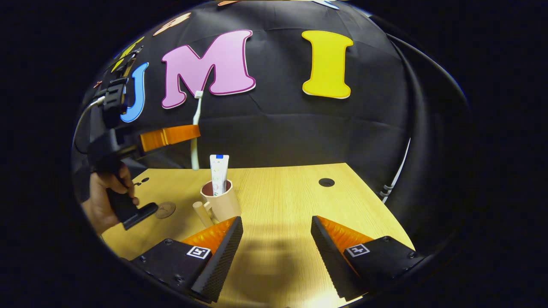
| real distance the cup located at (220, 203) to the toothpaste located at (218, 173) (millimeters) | 76 |
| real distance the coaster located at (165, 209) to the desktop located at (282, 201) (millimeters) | 380 |
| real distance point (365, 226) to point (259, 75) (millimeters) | 553 |
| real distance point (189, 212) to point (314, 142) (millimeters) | 506 |
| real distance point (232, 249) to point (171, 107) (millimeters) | 541 |
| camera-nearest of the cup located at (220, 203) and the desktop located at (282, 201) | cup |
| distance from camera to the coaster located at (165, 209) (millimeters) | 305 |
